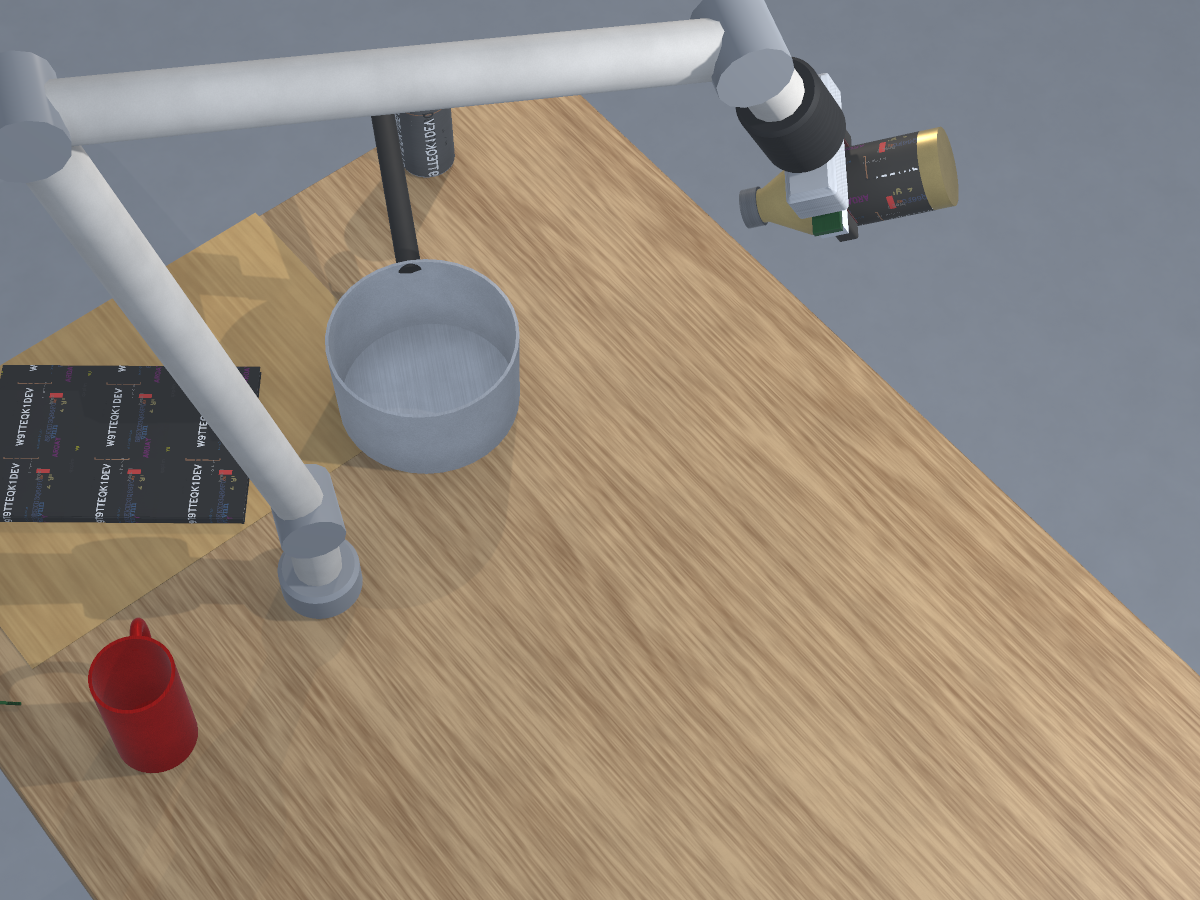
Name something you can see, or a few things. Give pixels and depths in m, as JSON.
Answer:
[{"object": "pot", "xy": [422, 348], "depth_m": 1.939}, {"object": "mug", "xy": [136, 686], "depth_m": 1.720}]

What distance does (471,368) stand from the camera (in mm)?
1927

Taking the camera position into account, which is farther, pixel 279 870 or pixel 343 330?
pixel 343 330

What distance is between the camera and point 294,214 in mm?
2029

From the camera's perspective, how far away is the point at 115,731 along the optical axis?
5.445ft

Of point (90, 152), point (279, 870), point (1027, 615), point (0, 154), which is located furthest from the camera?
point (90, 152)

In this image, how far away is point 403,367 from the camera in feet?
6.32

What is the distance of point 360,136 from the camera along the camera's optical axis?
3035 millimetres

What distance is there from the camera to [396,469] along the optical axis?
6.144 feet

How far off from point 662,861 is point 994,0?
1895mm

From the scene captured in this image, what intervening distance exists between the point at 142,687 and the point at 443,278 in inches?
17.91

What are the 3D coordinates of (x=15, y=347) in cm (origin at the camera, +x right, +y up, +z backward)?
(-78.9, 13.8, -283.2)

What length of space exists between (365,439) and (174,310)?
450 mm

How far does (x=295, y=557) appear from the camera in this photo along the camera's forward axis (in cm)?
170.4

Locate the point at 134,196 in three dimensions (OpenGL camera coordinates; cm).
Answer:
(-65.9, 35.9, -297.3)

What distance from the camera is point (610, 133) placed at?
2.09 m

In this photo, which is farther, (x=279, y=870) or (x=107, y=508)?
(x=107, y=508)

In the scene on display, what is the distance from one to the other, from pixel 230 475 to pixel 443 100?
0.64 metres
